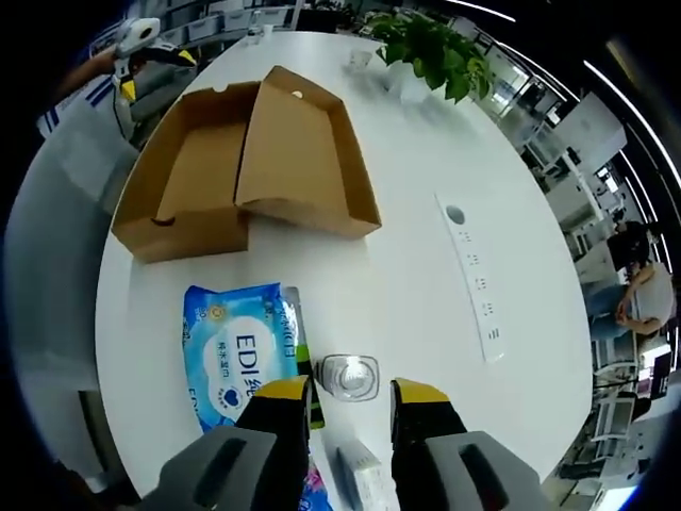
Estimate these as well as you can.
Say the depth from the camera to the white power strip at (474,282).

31.9 cm

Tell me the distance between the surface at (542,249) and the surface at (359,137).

52.7 cm

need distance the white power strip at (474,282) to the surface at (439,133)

40.7 cm

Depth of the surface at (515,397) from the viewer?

26.9 cm

